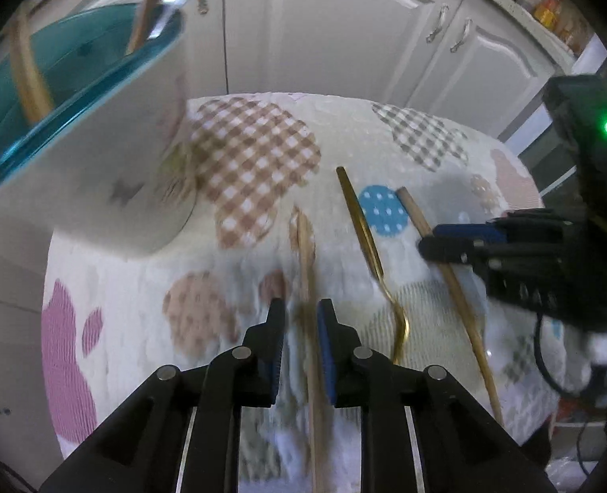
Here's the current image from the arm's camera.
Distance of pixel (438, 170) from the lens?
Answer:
The camera sees pixel (438, 170) at a depth of 20 cm.
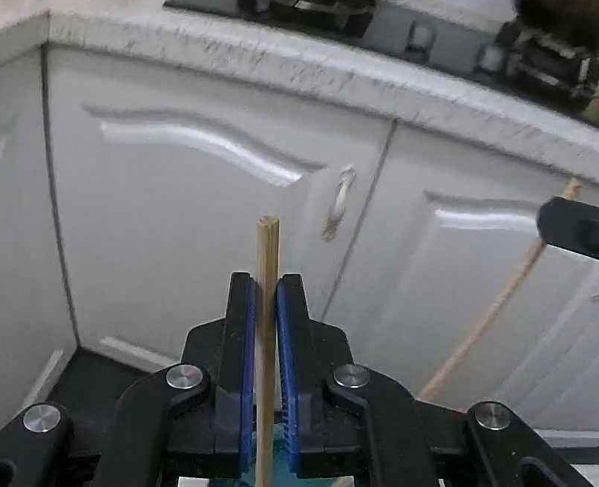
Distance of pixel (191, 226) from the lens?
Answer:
The camera sees pixel (191, 226) at a depth of 63 cm.
